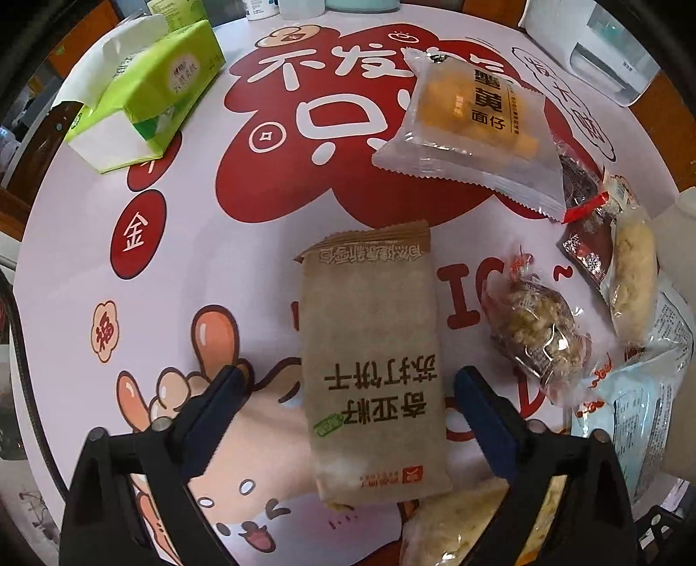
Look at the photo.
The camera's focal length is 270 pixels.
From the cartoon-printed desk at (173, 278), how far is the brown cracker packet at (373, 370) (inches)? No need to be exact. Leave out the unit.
4
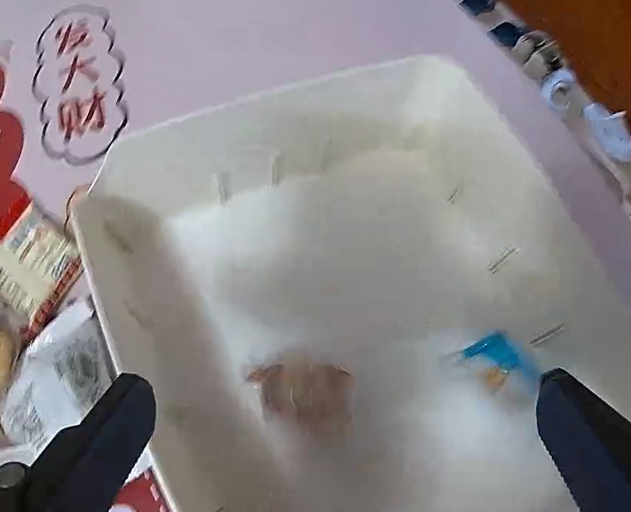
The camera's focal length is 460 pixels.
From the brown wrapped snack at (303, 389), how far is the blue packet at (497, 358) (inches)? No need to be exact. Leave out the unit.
5
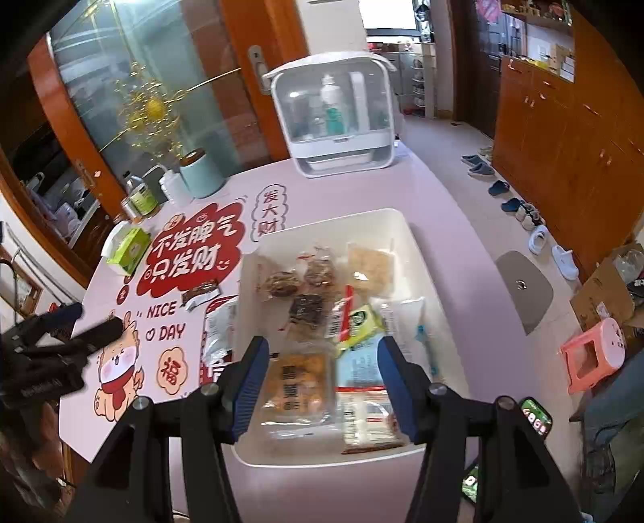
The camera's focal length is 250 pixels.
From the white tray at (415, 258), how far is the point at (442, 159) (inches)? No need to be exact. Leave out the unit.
79
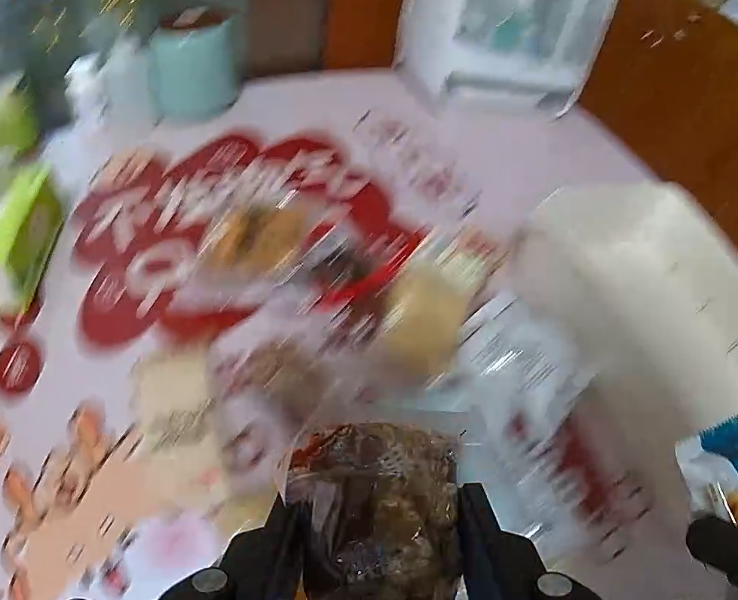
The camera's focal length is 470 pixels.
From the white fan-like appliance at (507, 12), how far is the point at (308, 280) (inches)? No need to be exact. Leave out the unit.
19
